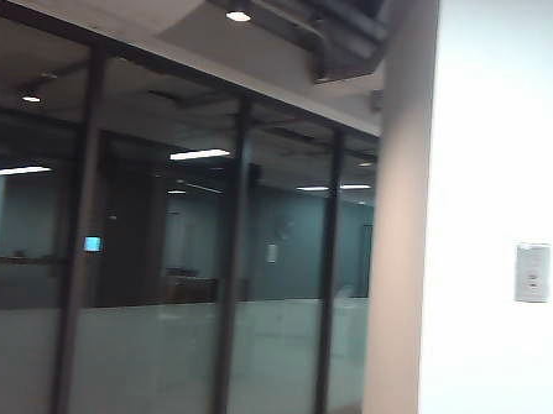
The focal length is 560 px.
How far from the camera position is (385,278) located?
265.6 cm

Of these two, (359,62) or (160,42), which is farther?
(359,62)

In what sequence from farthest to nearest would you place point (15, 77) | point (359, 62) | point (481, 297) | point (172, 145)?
point (359, 62) > point (172, 145) > point (15, 77) > point (481, 297)

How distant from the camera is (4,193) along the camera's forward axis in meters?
2.99

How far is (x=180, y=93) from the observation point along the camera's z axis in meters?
3.65

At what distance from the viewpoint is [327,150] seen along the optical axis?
4554 mm

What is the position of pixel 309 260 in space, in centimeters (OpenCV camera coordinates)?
(26.1, 41.5, 436.7)

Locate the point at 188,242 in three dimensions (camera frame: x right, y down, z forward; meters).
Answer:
(-0.565, 0.232, 3.674)

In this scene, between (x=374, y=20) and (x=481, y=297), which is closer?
(x=481, y=297)

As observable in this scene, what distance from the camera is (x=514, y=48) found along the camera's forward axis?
2.10 metres

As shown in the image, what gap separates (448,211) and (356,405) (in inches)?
120.93

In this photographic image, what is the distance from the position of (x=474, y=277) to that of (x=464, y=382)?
0.38m

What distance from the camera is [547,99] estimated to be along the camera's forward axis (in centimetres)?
206.9

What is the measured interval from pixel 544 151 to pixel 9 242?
2.56 metres

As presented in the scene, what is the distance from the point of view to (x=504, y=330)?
6.638ft

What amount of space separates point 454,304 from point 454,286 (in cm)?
6.8

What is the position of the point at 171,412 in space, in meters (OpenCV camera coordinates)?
(-0.632, 1.241, 3.460)

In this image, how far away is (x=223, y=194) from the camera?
390.5 centimetres

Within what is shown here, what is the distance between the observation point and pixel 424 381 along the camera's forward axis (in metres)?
2.04

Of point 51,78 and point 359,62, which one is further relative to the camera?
point 359,62

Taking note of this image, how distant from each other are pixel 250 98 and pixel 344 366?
7.494 feet

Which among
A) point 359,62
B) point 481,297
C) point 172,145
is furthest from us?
point 359,62

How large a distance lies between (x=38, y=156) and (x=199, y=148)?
1024mm
